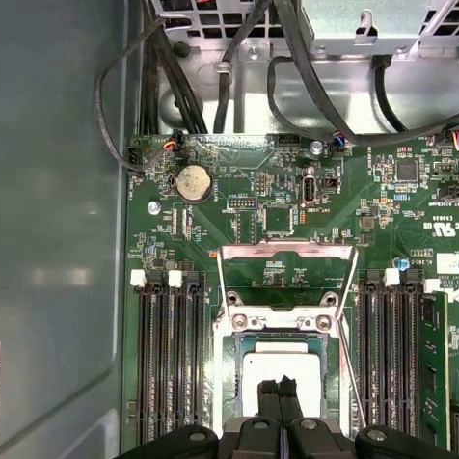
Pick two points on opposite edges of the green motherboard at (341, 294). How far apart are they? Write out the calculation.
Actual size ≈ 15.4 cm
Endpoints: (339, 418), (345, 144)
Apparent size = √((345 − 339)² + (418 − 144)²) = 274 px
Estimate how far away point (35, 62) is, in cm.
13.8
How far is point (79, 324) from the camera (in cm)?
17.4
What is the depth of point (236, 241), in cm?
21.9
